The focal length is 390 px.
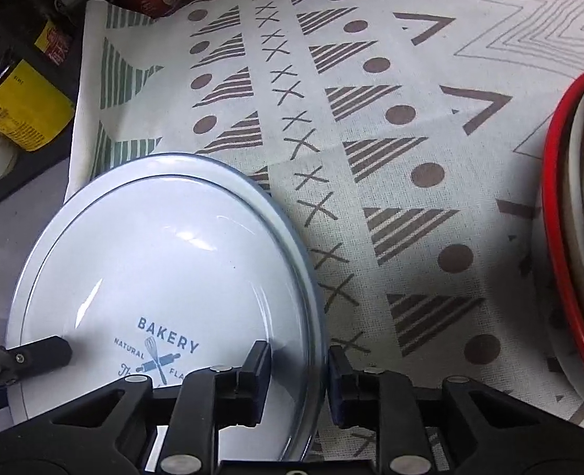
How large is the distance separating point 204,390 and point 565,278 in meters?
0.100

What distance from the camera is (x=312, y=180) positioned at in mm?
210

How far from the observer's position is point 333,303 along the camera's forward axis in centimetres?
18.4

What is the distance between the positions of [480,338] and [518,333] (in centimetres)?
1.9

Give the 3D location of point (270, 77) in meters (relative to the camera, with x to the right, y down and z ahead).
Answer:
(-0.015, -0.109, 0.249)

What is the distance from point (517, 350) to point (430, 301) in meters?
0.049

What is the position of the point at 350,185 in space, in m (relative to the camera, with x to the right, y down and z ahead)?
(0.030, -0.027, 0.202)

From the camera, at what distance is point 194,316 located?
6.57 inches

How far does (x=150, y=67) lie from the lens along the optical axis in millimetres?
295

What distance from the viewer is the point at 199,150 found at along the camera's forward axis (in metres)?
0.242

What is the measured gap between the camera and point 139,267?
0.589 feet

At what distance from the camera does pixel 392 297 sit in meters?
0.178

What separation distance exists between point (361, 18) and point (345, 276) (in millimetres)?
189

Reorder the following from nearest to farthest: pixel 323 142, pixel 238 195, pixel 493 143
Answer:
pixel 238 195, pixel 493 143, pixel 323 142

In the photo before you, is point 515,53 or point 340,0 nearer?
point 515,53

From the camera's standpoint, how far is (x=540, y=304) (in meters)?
0.151

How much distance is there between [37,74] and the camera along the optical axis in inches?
8.90

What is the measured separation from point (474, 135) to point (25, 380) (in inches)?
10.83

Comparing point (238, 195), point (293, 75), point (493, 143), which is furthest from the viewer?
point (293, 75)

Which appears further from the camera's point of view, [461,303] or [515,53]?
[515,53]

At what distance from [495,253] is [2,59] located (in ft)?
1.109

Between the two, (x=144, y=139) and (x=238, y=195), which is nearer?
(x=238, y=195)

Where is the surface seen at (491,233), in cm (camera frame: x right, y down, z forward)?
(9.7, -0.3, 17.3)
